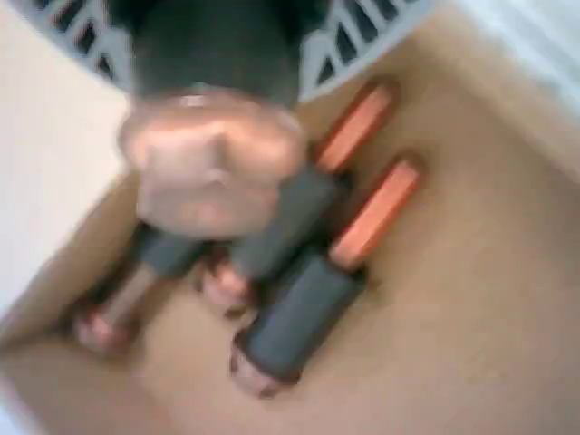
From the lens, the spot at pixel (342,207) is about 17.6 centimetres away.
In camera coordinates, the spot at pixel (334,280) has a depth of 16.2 centimetres.
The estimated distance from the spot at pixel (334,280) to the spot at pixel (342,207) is 3.3 centimetres.
